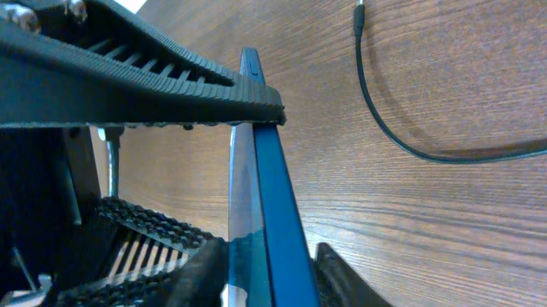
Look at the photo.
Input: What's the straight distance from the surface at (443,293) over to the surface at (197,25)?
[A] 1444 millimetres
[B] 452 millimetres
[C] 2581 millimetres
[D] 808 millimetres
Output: B
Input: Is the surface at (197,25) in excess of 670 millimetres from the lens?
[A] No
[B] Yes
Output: A
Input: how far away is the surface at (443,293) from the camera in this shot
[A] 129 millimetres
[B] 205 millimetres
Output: B
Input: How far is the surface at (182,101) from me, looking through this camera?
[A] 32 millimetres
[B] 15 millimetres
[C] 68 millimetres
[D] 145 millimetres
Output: C
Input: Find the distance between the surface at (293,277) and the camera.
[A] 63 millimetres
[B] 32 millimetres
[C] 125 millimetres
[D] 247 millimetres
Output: A
